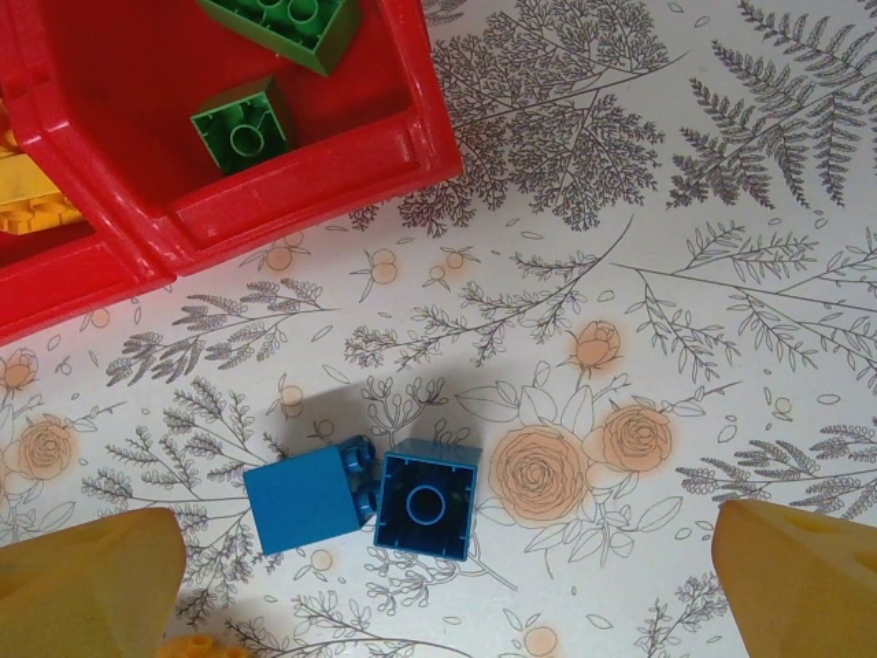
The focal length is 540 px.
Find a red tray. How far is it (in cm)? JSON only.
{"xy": [274, 206], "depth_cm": 19.7}
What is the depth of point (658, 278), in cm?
21.4
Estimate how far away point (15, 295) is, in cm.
20.4
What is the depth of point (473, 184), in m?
0.23
